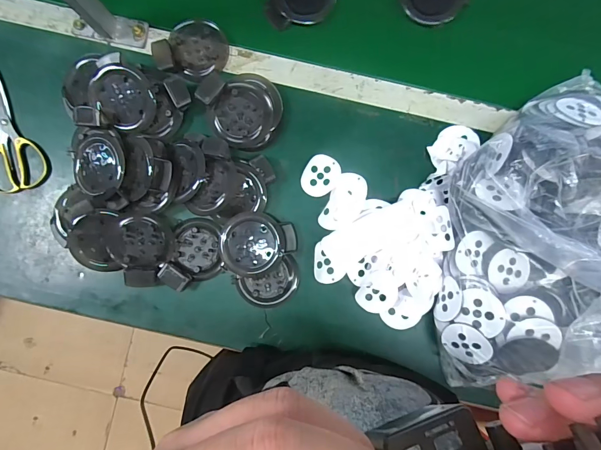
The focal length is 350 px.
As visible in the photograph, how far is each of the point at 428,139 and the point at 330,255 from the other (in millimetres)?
224

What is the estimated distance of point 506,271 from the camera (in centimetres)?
46.1

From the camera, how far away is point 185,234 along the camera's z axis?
1.636 feet

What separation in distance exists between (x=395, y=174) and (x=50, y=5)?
576 mm

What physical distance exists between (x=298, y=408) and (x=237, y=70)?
509 millimetres

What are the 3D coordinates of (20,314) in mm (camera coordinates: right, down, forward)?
(-1001, 320, 1232)

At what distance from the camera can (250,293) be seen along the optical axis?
1.624 feet

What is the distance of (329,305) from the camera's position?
505 millimetres

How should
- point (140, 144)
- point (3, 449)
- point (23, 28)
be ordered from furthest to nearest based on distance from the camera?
point (3, 449), point (23, 28), point (140, 144)

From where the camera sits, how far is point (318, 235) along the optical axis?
49.9 centimetres

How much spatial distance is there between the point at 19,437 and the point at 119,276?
4.125 ft

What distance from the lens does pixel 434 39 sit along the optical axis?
0.842m

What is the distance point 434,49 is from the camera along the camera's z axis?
857 millimetres

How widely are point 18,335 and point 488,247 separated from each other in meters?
1.521

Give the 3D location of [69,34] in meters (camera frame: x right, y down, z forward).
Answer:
(-0.347, -0.286, 0.519)

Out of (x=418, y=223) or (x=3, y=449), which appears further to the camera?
(x=3, y=449)

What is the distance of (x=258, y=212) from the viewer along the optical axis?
19.30 inches

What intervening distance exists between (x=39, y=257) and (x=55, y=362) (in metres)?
0.998

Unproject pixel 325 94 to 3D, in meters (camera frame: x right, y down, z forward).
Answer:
(0.037, -0.191, 0.505)

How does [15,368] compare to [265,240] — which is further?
[15,368]

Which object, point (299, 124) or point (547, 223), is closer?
point (547, 223)

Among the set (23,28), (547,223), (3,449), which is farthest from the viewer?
(3,449)

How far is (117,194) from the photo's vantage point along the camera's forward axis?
47.3cm
